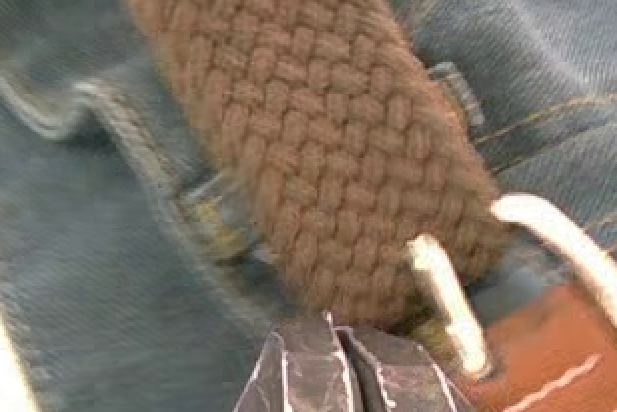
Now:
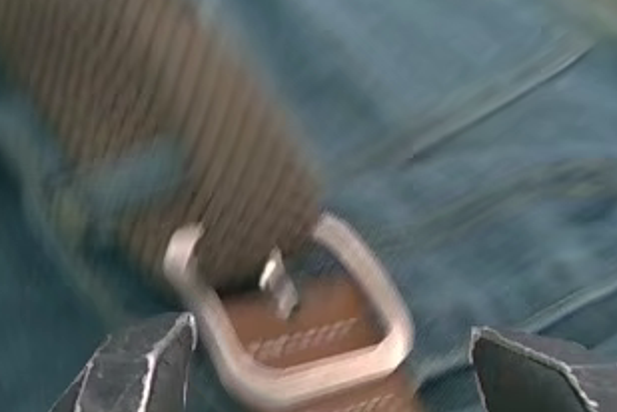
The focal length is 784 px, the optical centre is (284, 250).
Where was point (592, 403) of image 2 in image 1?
on the gripper
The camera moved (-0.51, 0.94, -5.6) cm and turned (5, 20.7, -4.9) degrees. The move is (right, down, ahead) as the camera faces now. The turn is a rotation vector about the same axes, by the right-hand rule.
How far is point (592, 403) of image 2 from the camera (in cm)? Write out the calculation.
In image 1: it moves with the camera, so can't triangulate
Depth ≈ 7.3 cm
